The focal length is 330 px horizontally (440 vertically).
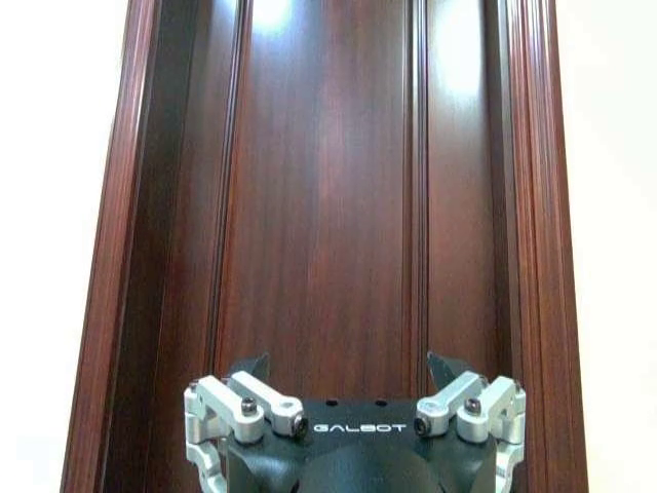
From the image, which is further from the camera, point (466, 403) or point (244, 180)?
point (244, 180)

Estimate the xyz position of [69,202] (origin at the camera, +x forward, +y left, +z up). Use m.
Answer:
(0.703, 0.559, 0.075)

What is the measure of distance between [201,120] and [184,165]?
88mm

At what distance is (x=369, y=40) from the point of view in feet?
2.271

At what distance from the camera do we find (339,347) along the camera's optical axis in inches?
23.94

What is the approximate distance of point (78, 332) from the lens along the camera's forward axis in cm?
64.0

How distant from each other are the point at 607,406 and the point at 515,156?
26.8 centimetres

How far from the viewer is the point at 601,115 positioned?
468 millimetres

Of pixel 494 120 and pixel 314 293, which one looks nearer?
pixel 494 120

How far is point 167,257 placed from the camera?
0.726 m

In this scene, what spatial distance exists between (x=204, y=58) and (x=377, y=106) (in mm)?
436

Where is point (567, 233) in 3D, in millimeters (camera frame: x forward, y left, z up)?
(434, -308, 16)

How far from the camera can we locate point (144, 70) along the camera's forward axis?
0.682 m

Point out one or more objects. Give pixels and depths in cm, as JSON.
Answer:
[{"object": "door", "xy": [329, 205], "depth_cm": 65.7}]

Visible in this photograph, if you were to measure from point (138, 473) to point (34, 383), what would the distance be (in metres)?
0.240

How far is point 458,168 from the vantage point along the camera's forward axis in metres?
0.599

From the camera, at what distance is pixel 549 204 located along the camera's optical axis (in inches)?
17.63

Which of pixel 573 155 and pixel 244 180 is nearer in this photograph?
pixel 573 155
